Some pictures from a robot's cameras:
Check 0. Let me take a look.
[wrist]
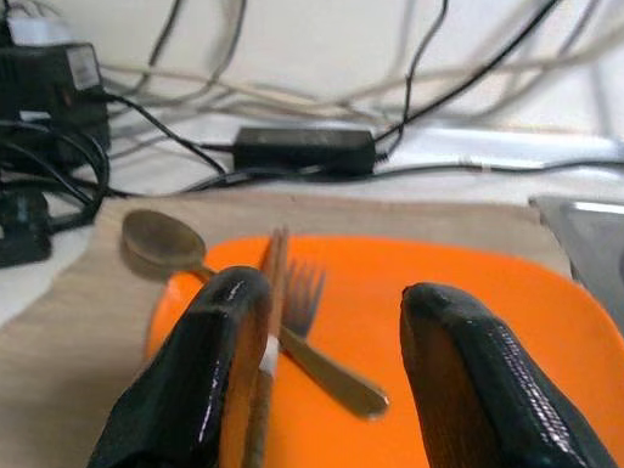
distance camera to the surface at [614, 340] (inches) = 9.8
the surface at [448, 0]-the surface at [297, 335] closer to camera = surface at [297, 335]
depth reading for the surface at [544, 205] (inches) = 16.9
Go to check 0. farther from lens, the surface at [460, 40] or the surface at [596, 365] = surface at [460, 40]
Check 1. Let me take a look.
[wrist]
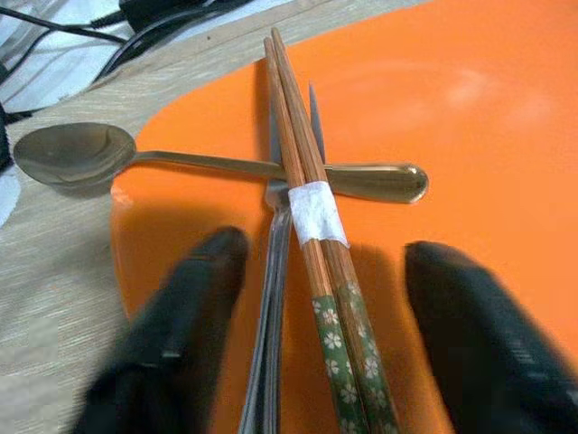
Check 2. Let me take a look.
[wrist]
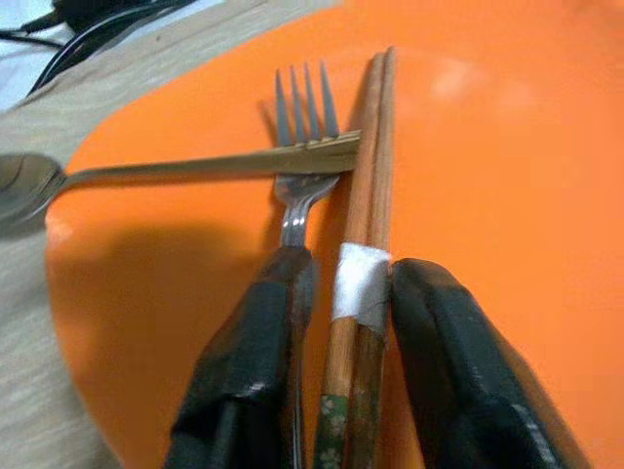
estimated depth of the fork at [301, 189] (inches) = 5.8
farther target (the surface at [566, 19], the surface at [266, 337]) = surface at [566, 19]
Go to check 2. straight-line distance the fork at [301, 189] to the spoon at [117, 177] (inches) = 3.1
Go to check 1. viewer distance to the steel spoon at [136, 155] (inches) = 6.8
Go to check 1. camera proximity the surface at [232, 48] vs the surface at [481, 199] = surface at [481, 199]
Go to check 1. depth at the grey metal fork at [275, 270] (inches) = 4.6
